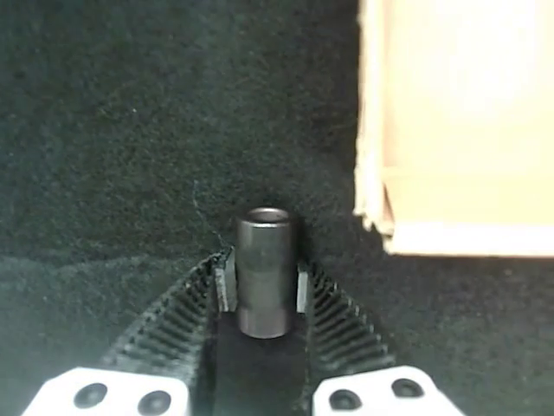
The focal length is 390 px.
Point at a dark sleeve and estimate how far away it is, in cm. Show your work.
Pixel: (263, 270)
Edges: (267, 207), (267, 338)
Size in pixels = 338 - 207 = 131 px
Physical size ≈ 4.2 cm
Distance from the camera = focal length × physical size / size in pixels = 390 × 4.2 / 131 = 12.5 cm
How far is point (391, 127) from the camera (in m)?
0.12
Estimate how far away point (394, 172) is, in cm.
12.3
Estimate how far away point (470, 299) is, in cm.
13.1
